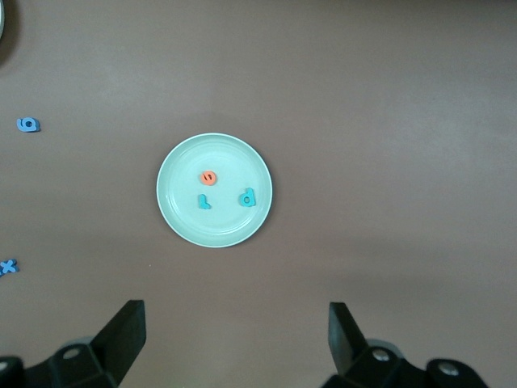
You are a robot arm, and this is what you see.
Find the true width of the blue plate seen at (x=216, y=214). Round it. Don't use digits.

Eight inches

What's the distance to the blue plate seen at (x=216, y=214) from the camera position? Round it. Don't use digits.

Twenty-two inches

